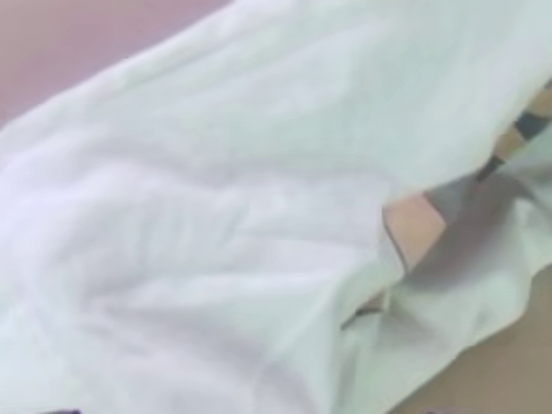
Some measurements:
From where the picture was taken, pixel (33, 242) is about 192 millimetres away.
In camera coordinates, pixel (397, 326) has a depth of 279 millimetres.
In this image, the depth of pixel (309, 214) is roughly 230 millimetres.
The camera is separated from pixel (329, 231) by 229 millimetres.
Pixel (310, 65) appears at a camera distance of 237 millimetres.
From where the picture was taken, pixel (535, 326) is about 325 millimetres away.
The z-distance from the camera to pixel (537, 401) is 311 millimetres.
